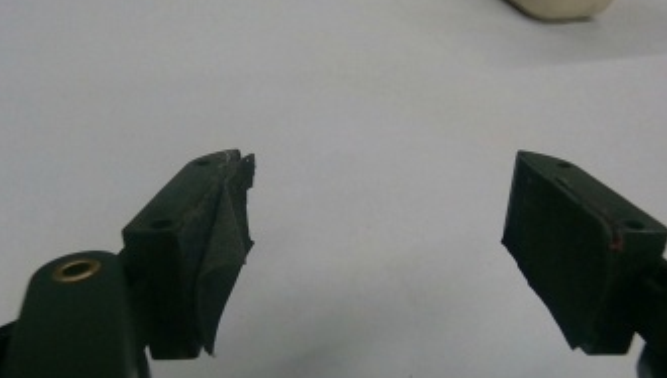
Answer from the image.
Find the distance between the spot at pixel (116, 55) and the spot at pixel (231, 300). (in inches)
5.7 in

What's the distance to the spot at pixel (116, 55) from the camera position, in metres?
0.216 m

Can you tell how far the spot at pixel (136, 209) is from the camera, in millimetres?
155 mm

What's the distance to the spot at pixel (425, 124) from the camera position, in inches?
8.4 in

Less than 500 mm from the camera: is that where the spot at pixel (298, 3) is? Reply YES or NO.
YES

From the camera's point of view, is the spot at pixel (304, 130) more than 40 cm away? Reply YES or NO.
NO

